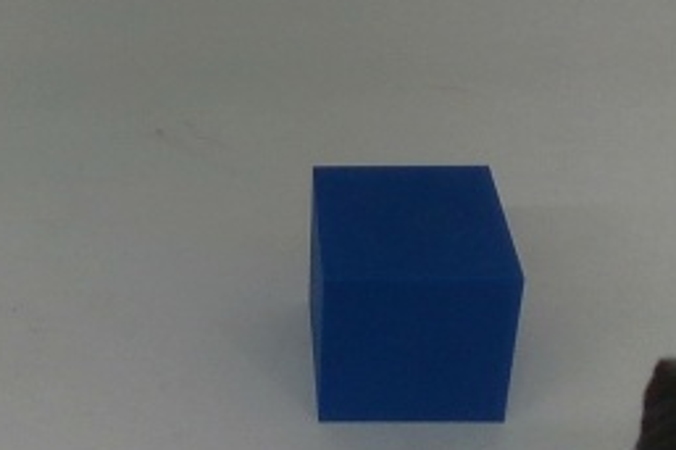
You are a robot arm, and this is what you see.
the deep-blue cube physical width:
2.0 inches
the deep-blue cube depth from viewpoint:
11.9 inches
